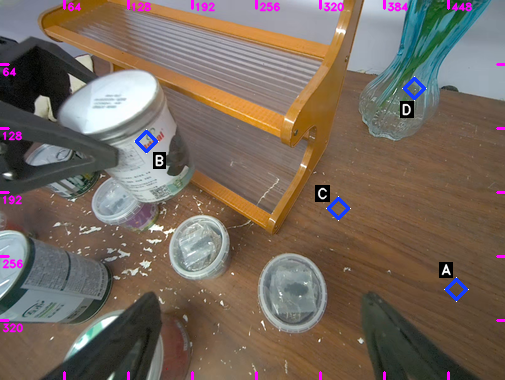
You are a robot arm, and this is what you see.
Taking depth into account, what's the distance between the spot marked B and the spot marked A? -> 14.9 inches
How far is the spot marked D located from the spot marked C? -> 7.9 inches
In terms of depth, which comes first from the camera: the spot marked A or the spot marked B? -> the spot marked B
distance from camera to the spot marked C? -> 12.7 inches
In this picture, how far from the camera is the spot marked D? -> 12.1 inches
